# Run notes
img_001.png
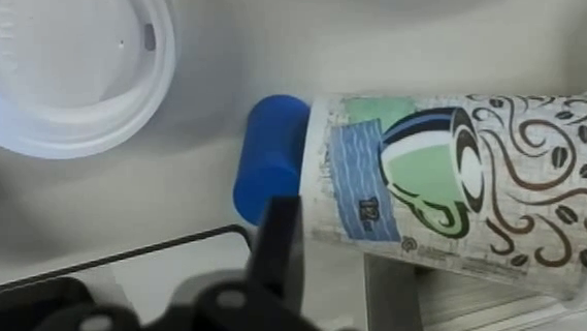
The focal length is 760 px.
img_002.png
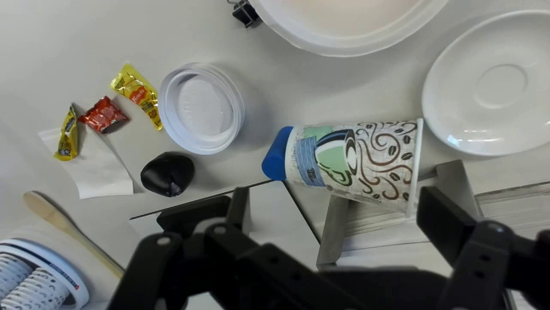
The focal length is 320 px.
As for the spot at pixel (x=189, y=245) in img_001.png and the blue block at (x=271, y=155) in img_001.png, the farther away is the spot at pixel (x=189, y=245) in img_001.png.
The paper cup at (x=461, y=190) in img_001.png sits ten inches from the camera.
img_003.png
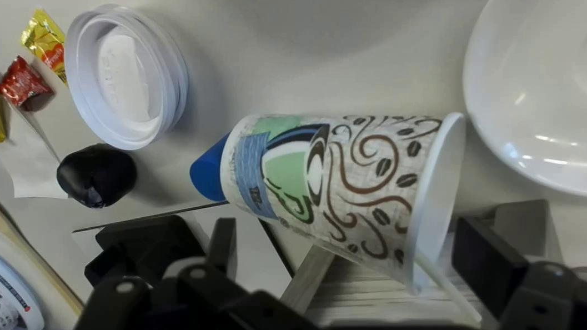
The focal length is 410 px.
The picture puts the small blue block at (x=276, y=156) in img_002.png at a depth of twelve inches.
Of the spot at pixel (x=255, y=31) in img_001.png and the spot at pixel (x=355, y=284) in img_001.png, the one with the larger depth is the spot at pixel (x=355, y=284) in img_001.png.
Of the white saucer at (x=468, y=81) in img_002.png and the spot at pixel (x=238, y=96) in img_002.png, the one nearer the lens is the white saucer at (x=468, y=81) in img_002.png.
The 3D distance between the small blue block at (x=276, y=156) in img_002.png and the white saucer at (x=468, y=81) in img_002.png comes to seven inches.
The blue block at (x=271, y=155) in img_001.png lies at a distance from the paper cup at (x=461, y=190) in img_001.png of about three inches.
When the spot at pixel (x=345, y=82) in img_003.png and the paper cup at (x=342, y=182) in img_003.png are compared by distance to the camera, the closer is the paper cup at (x=342, y=182) in img_003.png.
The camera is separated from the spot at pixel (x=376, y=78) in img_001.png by thirteen inches.
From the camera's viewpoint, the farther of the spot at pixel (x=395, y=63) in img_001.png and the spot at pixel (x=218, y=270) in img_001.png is the spot at pixel (x=218, y=270) in img_001.png.
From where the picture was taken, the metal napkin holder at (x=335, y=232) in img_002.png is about twelve inches away.
